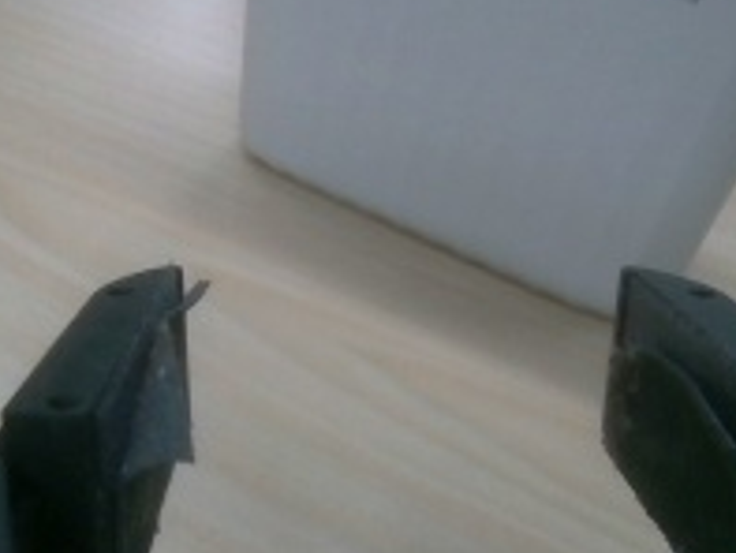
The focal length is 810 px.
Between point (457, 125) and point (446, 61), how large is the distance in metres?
0.018

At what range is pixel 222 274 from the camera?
0.224 meters

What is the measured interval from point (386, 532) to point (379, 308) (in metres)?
0.071

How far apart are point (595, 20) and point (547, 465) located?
104 millimetres

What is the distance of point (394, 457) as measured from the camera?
186 millimetres

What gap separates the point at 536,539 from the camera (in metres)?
0.176

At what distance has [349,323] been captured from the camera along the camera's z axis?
0.219 m

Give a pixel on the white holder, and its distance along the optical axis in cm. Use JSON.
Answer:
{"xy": [543, 46], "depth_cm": 19.8}

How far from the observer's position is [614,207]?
213 millimetres

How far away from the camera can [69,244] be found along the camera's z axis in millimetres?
221

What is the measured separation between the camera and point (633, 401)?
0.096 meters

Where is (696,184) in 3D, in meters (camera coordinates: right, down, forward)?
(0.080, -0.022, 0.201)

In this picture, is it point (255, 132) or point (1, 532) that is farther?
point (255, 132)

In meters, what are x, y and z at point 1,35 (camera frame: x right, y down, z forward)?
(-0.144, -0.095, 0.309)

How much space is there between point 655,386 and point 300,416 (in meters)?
0.112

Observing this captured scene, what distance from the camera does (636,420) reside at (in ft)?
0.313

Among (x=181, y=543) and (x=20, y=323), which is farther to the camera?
(x=20, y=323)

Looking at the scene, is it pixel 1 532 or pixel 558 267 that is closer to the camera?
pixel 1 532
